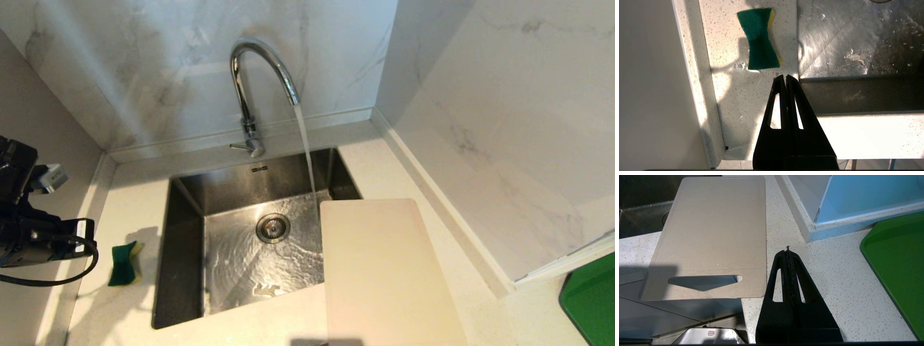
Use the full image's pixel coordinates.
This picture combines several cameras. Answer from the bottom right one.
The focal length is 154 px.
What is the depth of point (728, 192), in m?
0.441
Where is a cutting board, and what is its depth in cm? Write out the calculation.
Location: (714, 234)
Edges: (659, 239), (766, 237)
Span in pixels = √((766 − 659)² + (239 − 237)²) = 107 px
True span ≈ 25.7 cm
Distance from the camera = focal length × true span ÷ span in pixels = 154 × 25.7 ÷ 107 = 37.0 cm
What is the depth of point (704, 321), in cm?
100.8
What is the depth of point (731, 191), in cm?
44.5
